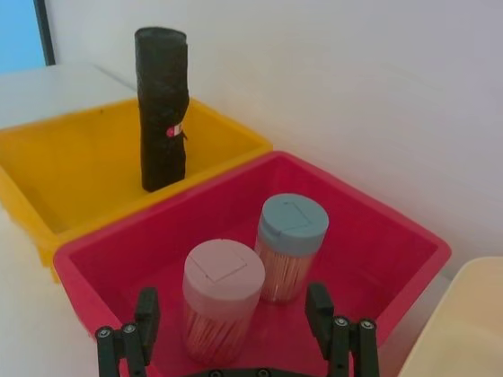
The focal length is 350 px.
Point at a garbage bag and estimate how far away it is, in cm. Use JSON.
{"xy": [163, 108], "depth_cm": 31.6}
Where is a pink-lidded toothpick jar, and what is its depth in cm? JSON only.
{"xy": [224, 274], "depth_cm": 20.7}
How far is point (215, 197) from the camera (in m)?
0.305
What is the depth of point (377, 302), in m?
0.298
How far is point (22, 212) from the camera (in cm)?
25.1
